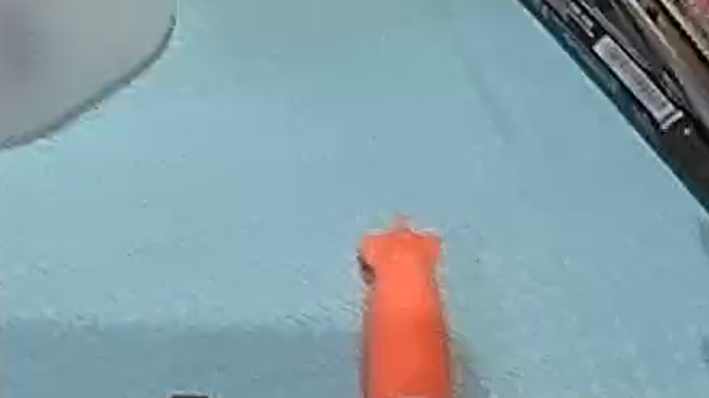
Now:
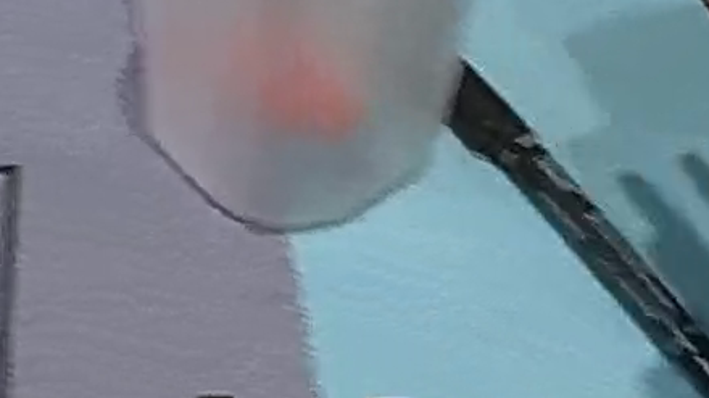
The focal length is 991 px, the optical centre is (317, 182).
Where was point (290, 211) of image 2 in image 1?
out of view
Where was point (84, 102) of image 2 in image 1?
out of view
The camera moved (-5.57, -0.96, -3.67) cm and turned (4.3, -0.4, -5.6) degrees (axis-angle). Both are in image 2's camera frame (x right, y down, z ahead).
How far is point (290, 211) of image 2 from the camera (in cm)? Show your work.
In image 1: out of view, so can't triangulate
Depth ≈ 21.7 cm
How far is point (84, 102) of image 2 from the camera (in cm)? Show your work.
In image 1: out of view, so can't triangulate
Depth ≈ 24.2 cm
